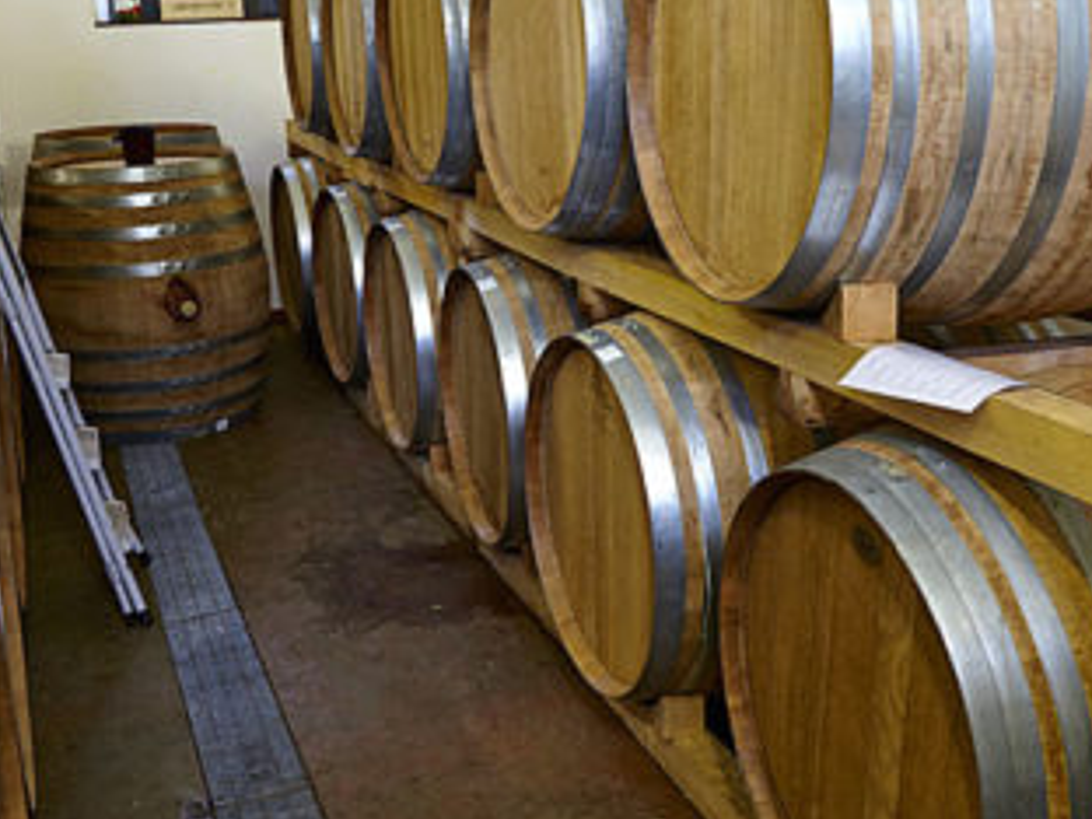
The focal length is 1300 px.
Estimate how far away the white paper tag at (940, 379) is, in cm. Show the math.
Edges: (859, 356), (1016, 388)
Physical size ≈ 22.3 cm
Apparent size = √((1016 - 859)² + (388 - 356)²) = 160 px
Distance from the camera = focal length · physical size / apparent size = 1300 · 22.3 / 160 = 181.2 cm
